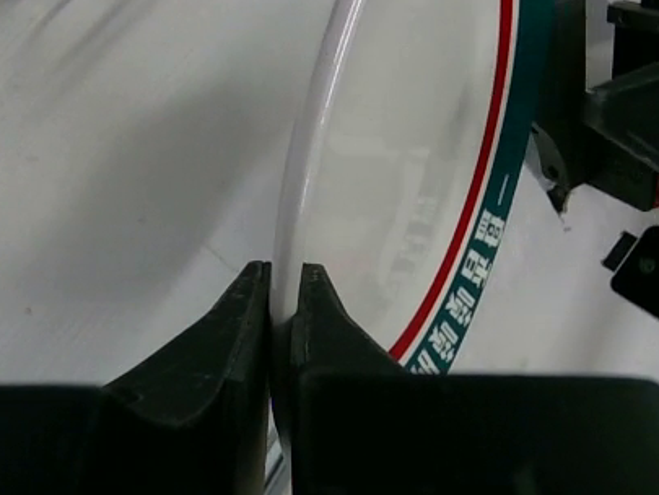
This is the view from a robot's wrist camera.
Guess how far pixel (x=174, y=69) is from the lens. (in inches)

14.4 inches

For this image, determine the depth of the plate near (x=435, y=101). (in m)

0.225 meters

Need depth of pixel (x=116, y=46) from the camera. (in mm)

344 millimeters

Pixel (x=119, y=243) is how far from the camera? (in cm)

35.2 centimeters

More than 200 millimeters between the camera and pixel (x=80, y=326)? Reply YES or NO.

YES

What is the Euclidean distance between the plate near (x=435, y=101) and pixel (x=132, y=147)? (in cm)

19.6 centimeters

